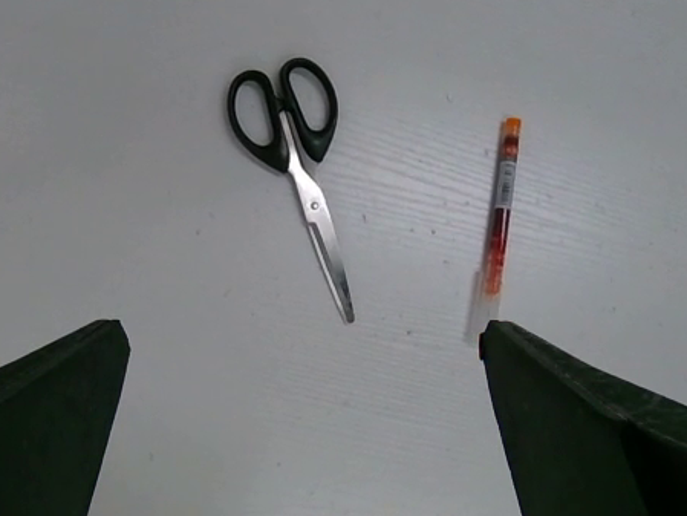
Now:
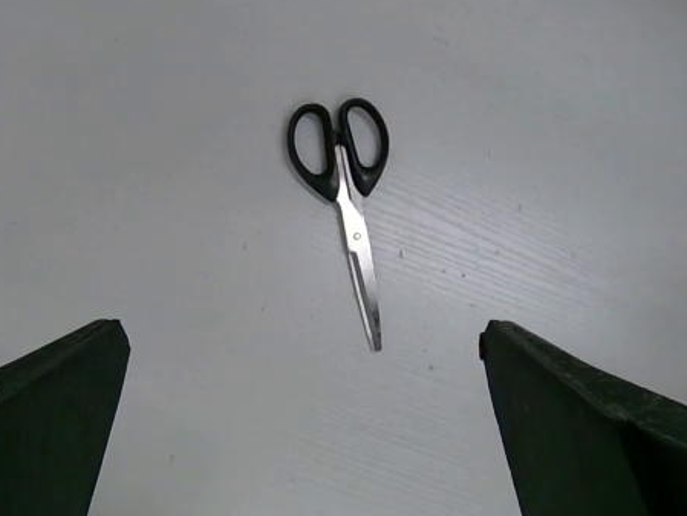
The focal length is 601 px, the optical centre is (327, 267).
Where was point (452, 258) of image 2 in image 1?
[419, 215]
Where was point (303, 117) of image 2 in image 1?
[242, 85]
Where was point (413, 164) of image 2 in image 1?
[367, 121]
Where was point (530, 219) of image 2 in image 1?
[498, 163]
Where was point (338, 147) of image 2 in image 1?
[284, 114]
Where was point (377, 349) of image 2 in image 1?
[350, 321]
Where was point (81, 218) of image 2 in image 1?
[22, 224]
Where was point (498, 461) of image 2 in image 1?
[489, 419]
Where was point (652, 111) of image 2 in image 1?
[621, 28]
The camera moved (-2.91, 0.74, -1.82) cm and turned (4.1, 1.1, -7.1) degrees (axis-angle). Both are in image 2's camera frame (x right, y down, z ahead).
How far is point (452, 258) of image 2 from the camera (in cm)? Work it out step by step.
In image 1: (419, 215)
Lens distortion: small
With the camera's turn undone = (419, 215) rotated by (-4.1, -1.1, 7.1) degrees = (410, 269)
Parallax in x = 410 - 452 = -42 px
Pixels from centre = 410 - 327 = 83 px
Depth = (focal length * move right - pixels from centre * move ahead) / parallax = (601 * (-2.91) - 83 * (-1.82)) / (-42) = (-1748.91 - (-151.06)) / (-42) = -1597.85 / (-42) = 38.0 cm
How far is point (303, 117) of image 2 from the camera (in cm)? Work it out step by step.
In image 1: (242, 85)
Lens distortion: small
With the camera's turn undone = (242, 85) rotated by (-4.1, -1.1, 7.1) degrees = (252, 121)
Parallax in x = 252 - 303 = -51 px
Pixels from centre = 252 - 327 = -75 px
Depth = (focal length * move right - pixels from centre * move ahead) / parallax = (601 * (-2.91) - (-75) * (-1.82)) / (-51) = (-1748.91 - 136.5) / (-51) = -1885.41 / (-51) = 37.0 cm
